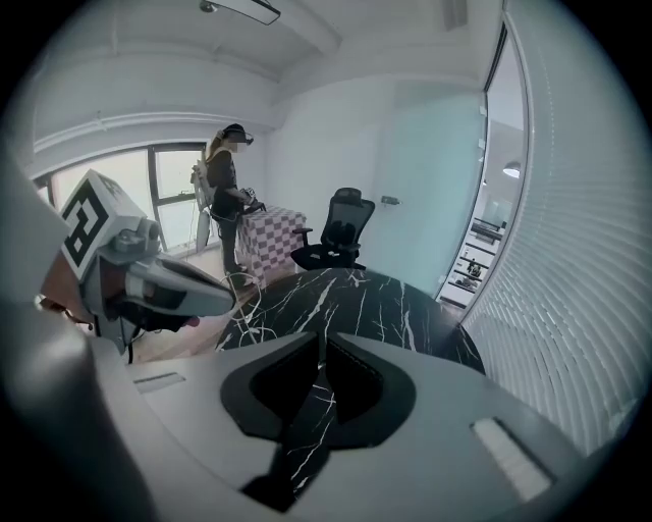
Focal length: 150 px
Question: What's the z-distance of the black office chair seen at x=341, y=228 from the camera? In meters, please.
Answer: 1.61

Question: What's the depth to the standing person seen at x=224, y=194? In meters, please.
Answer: 1.25

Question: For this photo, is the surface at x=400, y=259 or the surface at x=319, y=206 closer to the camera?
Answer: surface at x=400, y=259

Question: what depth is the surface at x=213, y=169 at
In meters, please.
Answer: 1.16

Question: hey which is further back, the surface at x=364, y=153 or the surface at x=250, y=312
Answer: surface at x=364, y=153

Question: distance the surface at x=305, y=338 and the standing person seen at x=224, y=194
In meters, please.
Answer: 1.63

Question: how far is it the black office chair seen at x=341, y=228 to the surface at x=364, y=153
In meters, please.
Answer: 0.96

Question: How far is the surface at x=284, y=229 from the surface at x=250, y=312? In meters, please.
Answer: 1.17

